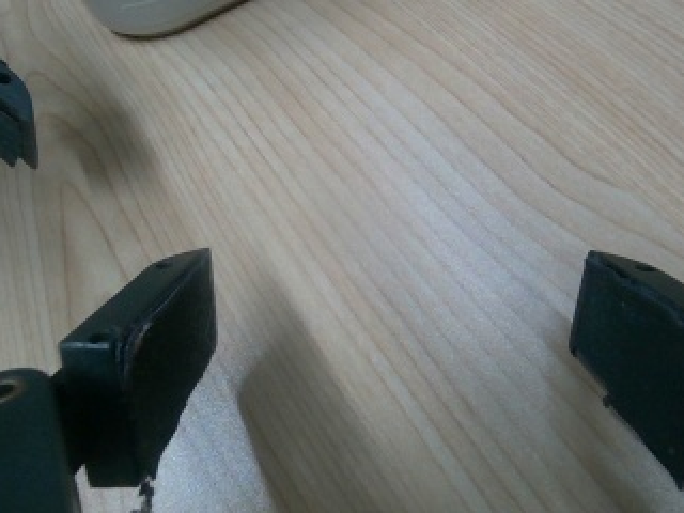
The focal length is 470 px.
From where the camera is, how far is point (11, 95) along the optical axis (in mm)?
109

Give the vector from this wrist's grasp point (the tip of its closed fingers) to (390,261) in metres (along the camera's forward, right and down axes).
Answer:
(0.007, 0.002, -0.005)

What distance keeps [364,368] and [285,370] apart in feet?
0.061

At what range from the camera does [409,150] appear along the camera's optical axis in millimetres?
136

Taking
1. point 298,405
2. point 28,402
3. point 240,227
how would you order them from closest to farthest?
1. point 28,402
2. point 298,405
3. point 240,227

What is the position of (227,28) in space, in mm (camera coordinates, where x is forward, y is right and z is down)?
(179, -44, -88)

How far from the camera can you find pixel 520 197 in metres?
0.123

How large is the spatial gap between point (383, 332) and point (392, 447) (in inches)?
1.01

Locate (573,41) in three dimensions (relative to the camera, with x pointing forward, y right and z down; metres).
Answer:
(0.149, 0.075, -0.070)

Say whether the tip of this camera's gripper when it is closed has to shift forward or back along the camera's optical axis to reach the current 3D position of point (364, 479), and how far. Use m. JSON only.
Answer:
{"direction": "back", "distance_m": 0.018}

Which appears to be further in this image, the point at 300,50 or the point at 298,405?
the point at 300,50

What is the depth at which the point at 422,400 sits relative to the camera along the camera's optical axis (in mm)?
101

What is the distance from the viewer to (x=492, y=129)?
13.6 cm

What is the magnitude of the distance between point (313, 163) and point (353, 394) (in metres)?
0.069

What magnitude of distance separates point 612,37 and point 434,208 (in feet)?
0.288

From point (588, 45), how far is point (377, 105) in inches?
2.80

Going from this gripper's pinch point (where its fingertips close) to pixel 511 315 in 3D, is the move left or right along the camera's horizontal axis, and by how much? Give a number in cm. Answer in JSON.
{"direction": "right", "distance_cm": 2.9}

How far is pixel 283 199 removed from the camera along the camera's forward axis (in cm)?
13.4

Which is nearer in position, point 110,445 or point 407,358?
point 110,445

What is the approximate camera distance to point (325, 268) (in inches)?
4.75

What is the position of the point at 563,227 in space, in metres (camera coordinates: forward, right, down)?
(0.117, 0.056, -0.007)

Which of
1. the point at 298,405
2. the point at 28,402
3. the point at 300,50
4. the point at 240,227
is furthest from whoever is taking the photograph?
the point at 300,50

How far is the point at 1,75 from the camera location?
11.0 centimetres

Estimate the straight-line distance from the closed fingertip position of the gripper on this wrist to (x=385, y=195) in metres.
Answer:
0.029

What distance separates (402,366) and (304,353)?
0.91 inches

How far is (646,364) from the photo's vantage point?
0.071 m

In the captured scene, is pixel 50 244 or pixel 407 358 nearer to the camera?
pixel 407 358
